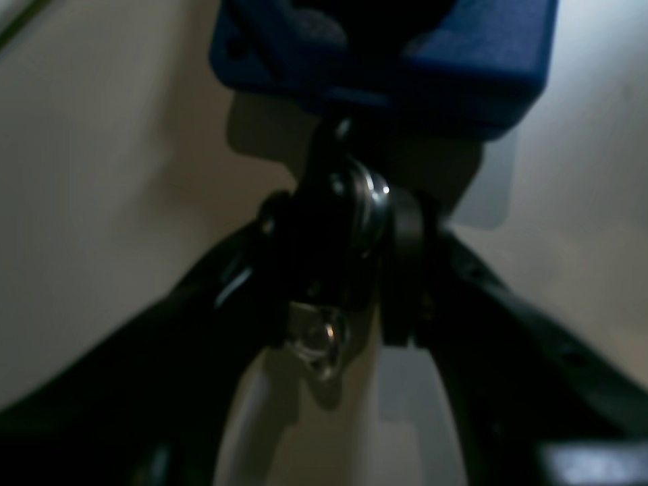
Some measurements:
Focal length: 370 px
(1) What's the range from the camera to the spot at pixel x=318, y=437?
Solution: 11.5 centimetres.
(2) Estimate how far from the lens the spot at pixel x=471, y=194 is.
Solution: 12.4 centimetres.
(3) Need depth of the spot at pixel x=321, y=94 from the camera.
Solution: 11.1 centimetres.
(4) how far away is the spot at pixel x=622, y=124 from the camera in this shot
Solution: 12.4 centimetres.
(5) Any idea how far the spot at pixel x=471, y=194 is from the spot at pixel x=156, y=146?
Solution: 11.2 centimetres.
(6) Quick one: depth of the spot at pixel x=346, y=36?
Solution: 9.7 centimetres.
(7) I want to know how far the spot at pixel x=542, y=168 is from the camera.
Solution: 12.3 centimetres.
